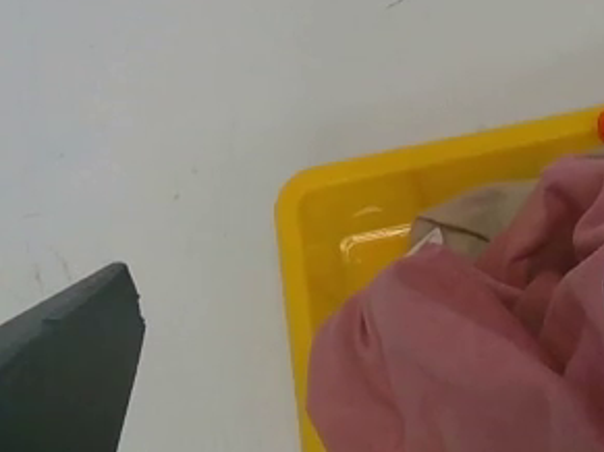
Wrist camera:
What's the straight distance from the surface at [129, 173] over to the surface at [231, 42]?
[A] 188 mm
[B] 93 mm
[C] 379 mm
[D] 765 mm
[B]
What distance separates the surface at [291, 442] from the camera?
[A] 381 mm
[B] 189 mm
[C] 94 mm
[A]
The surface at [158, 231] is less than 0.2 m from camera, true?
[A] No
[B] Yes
[A]
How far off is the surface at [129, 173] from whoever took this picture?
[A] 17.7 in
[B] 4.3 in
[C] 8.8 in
[A]
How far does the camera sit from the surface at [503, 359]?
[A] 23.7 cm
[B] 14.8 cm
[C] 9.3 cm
[A]
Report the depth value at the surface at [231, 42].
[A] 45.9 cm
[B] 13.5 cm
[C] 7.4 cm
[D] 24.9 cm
[A]
